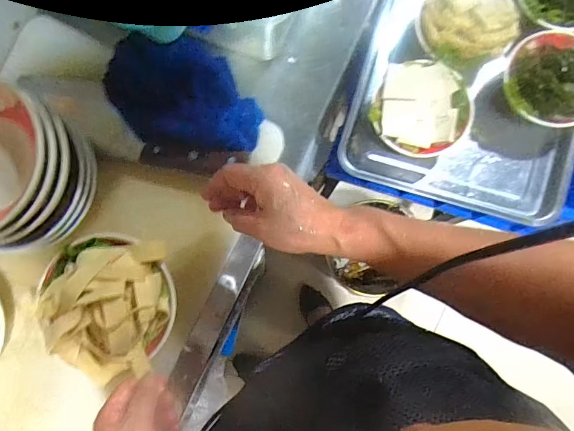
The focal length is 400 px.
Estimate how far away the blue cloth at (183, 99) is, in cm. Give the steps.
Edges: (108, 100), (255, 100)
True size ≈ 15.7 cm
Size in the image = 255 - 108 = 147 px
Depth = focal length · true size / size in the image = 400 · 15.7 / 147 = 42.7 cm
